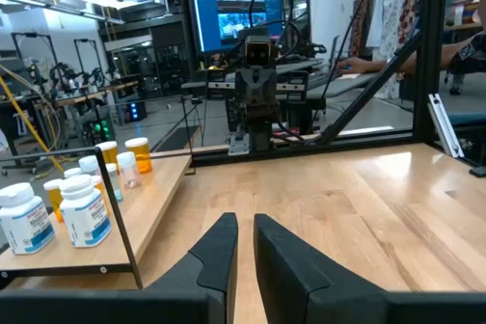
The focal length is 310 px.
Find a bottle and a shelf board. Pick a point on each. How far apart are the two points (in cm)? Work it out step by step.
Bottle: pixel (26, 226), depth ≈ 38.2 cm
Shelf board: pixel (147, 201), depth ≈ 50.6 cm
Gap in the image plane ≈ 12.5 cm
Depth gap = 50.6 − 38.2 = 12.4 cm
Straight-line distance = √(gap in the image plane² + depth gap²) = √(12.5² + 12.4²) = 17.6 cm
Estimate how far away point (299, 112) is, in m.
1.153
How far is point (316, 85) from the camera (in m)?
1.132
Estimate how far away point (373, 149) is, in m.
0.695
